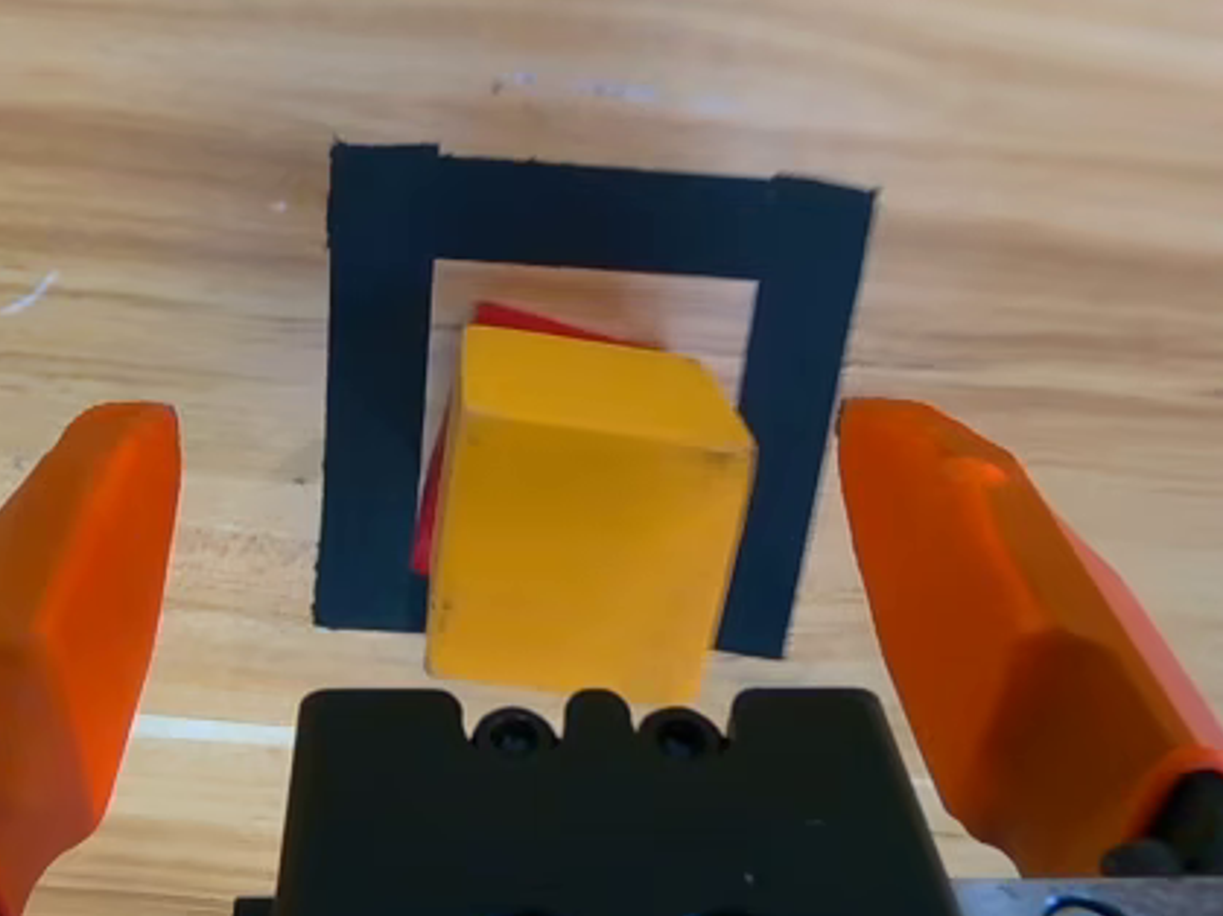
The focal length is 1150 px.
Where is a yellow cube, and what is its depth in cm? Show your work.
Pixel: (599, 456)
Edges: (442, 497), (736, 540)
Size in pixels = sqrt((736 - 442)^2 + (540 - 497)^2) = 297 px
True size ≈ 3.9 cm
Depth = focal length * true size / size in pixels = 1150 * 3.9 / 297 = 15.1 cm
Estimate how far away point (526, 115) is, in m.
0.212
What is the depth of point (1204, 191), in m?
0.212
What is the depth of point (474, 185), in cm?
21.6
